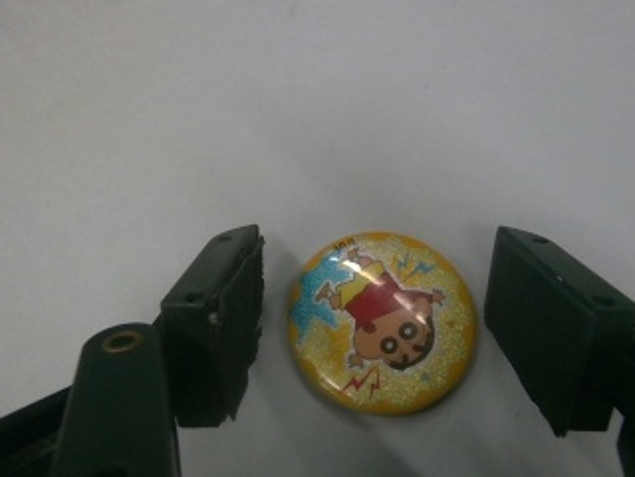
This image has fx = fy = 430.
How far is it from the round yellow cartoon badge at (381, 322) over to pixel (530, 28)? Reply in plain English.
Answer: The estimated distance from pixel (530, 28) to the round yellow cartoon badge at (381, 322) is 12.4 centimeters.
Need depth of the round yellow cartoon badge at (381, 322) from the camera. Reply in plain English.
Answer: Relative to the camera, the round yellow cartoon badge at (381, 322) sits at a depth of 10.2 centimeters.
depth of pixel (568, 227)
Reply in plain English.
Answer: The z-distance from the camera to pixel (568, 227) is 11.7 centimeters.
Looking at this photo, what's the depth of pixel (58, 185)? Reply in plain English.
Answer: From where the picture was taken, pixel (58, 185) is about 12.7 centimeters away.
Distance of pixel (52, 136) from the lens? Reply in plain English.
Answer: The camera is separated from pixel (52, 136) by 13.5 centimeters.
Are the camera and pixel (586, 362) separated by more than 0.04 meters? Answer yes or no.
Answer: yes
